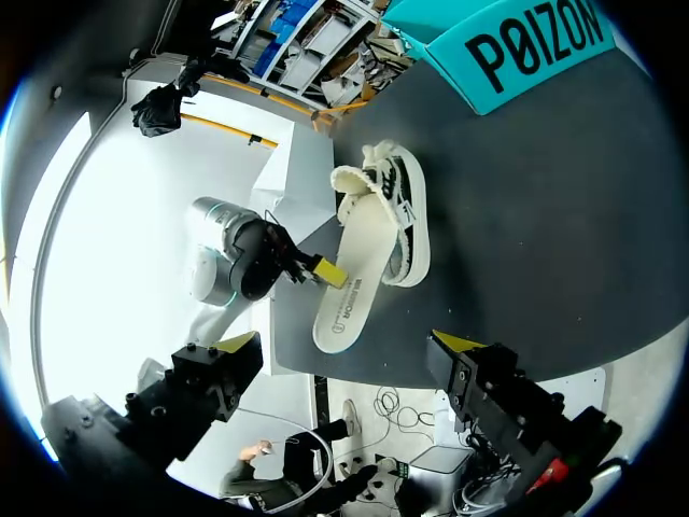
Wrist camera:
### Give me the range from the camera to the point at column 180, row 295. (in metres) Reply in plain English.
The point at column 180, row 295 is at a depth of 1.209 metres.

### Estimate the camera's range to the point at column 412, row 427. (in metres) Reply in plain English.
From where the picture was taken, the point at column 412, row 427 is about 0.978 metres away.

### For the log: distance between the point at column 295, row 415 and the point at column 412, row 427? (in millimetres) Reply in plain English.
Taking depth into account, the point at column 295, row 415 and the point at column 412, row 427 are 995 millimetres apart.

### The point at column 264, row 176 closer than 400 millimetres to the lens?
no

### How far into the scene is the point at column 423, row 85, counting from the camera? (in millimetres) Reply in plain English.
The depth of the point at column 423, row 85 is 376 millimetres.

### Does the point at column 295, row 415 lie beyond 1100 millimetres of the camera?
yes

